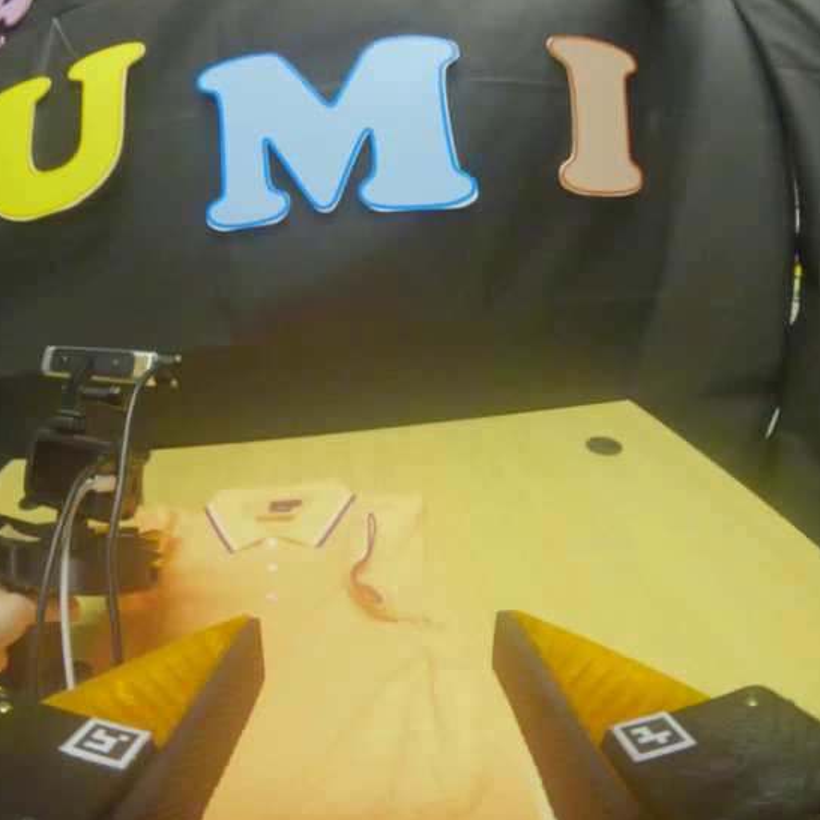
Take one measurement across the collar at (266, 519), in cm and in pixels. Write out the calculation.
Actual size ≈ 15.5 cm
Edge pixels: (211, 524), (345, 512)
Size in pixels = sqrt((345 - 211)^2 + (524 - 512)^2) = 135 px
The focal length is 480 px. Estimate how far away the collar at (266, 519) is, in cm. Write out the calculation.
Depth = focal length * actual size / size in pixels = 480 * 15.5 / 135 = 55.1 cm
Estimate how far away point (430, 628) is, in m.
0.372
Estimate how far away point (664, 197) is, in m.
0.569
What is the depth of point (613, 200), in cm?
57.4
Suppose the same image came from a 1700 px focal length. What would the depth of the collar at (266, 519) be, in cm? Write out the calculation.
Depth = focal length * actual size / size in pixels = 1700 * 15.5 / 135 = 195.2 cm
